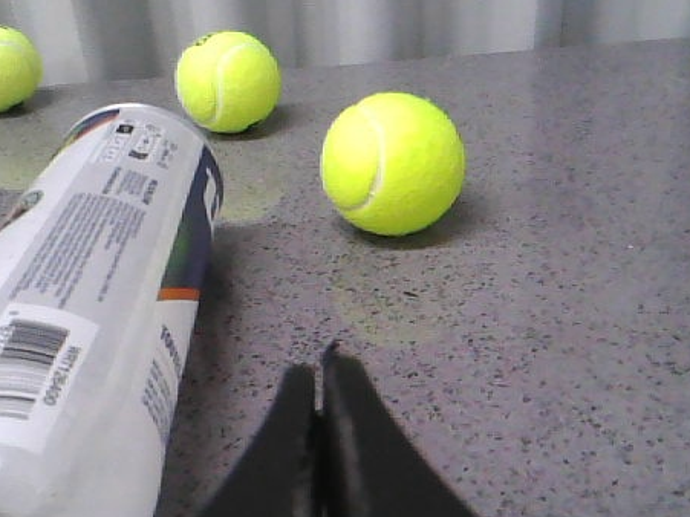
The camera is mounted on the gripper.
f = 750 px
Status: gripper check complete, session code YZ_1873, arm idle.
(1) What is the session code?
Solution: The session code is YZ_1873.
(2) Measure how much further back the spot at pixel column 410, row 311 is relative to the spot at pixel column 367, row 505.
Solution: 22.0 centimeters
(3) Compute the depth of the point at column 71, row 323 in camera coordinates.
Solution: 18.5 centimeters
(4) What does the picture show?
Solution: A white and dark blue can-shaped container lies on a speckled surface near three yellow-green tennis balls, with a dark gripper at the bottom edge.
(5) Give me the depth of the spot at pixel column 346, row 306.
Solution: 30.2 centimeters
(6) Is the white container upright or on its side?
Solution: On its side.
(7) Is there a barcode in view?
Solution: Yes, on the white container.
